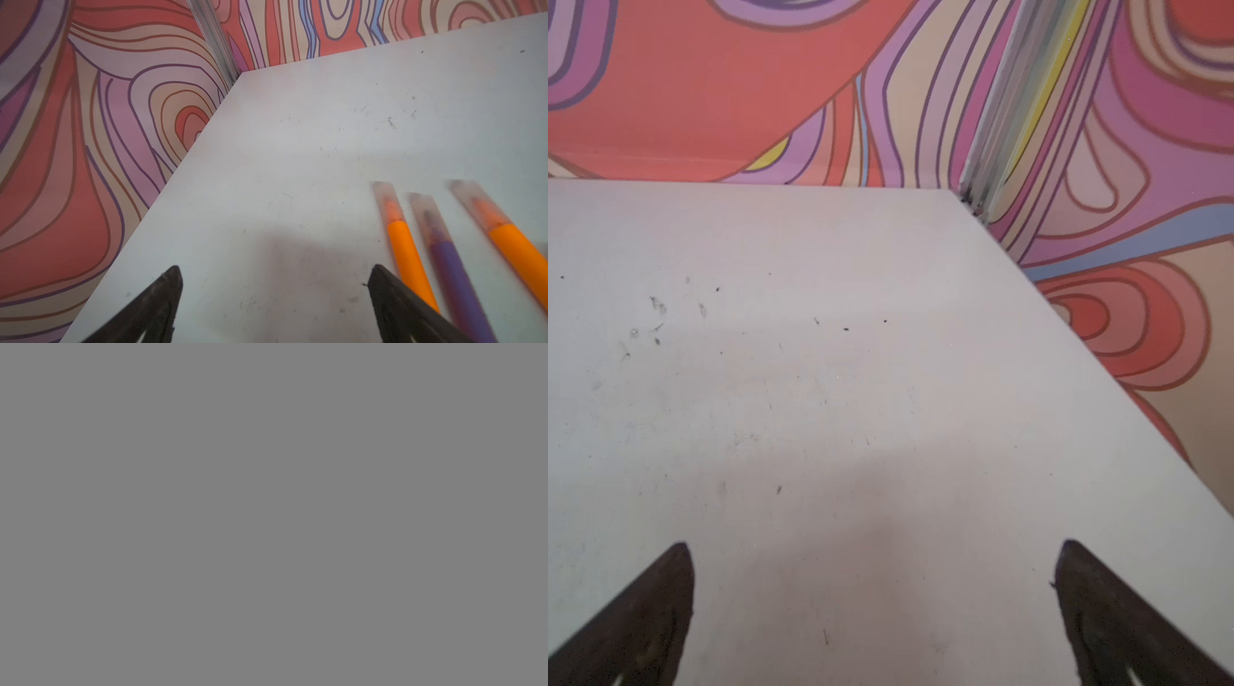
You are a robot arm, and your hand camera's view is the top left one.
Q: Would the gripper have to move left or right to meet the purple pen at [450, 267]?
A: right
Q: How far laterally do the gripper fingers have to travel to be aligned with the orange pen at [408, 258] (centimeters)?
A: right: 9.5 cm
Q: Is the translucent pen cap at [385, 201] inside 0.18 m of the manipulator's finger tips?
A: yes
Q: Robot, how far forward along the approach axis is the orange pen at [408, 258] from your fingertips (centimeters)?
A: about 3.1 cm
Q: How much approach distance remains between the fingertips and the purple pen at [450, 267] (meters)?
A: about 0.023 m
